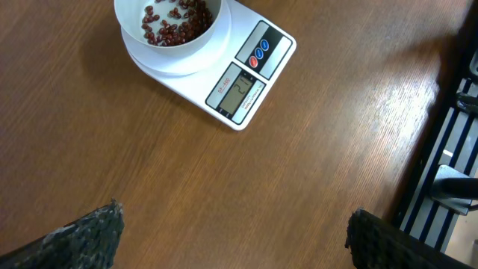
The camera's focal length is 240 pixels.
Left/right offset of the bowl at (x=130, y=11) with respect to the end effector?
13.0 cm left
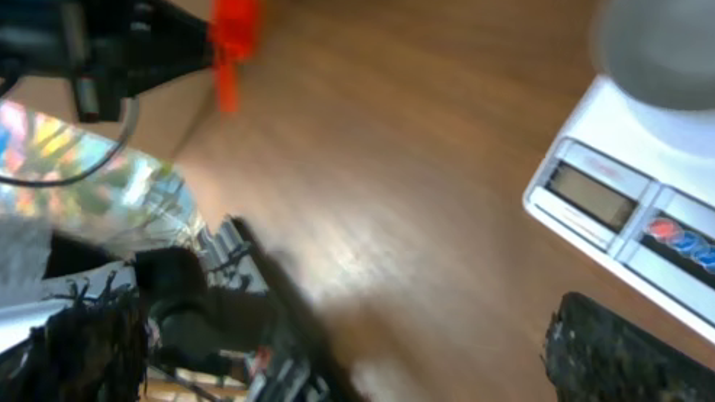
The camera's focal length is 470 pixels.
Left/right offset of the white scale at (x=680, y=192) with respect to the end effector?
19.0 cm right
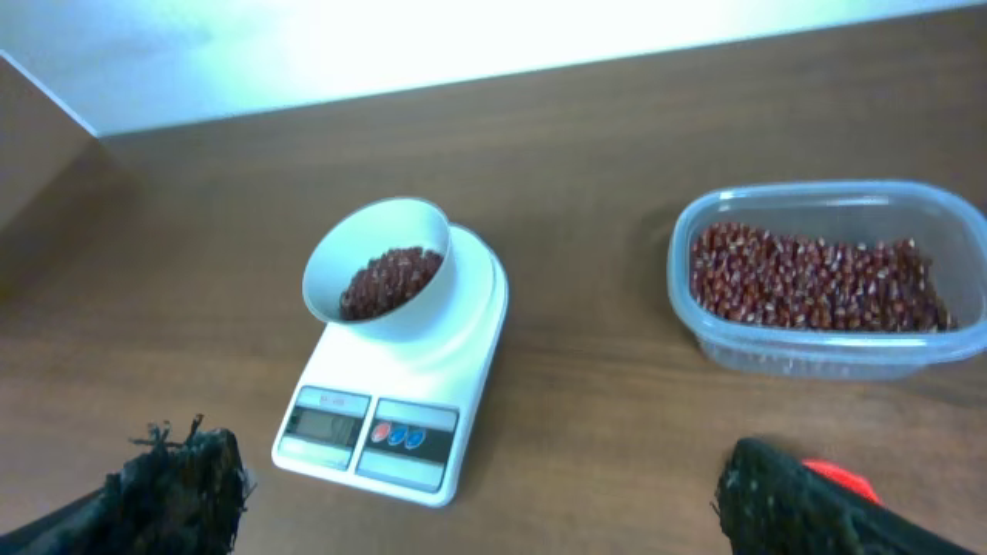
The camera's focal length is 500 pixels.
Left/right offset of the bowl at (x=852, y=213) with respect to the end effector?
22.7 cm right
